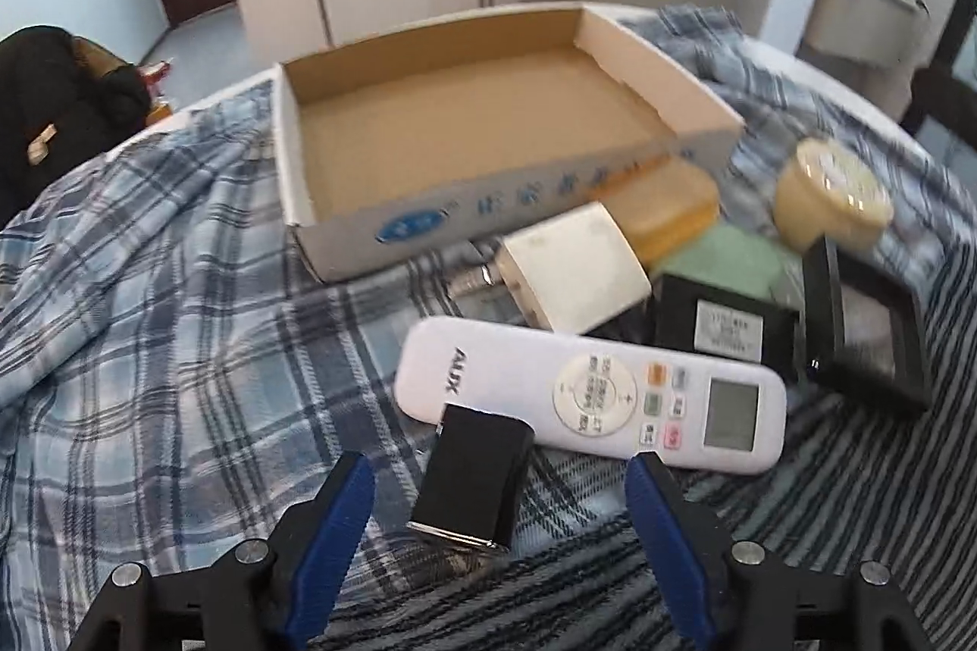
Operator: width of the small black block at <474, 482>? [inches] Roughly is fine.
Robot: Best guess: 1 in.
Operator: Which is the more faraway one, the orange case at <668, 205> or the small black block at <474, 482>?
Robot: The orange case is farther.
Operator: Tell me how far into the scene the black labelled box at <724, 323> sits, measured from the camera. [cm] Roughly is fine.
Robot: Roughly 17 cm from the viewpoint.
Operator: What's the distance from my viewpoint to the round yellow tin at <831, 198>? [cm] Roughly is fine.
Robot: Estimated at 19 cm.
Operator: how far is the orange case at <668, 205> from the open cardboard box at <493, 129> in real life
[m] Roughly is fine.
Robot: Estimated: 0.13 m.
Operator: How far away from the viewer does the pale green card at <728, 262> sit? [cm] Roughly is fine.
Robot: 20 cm.
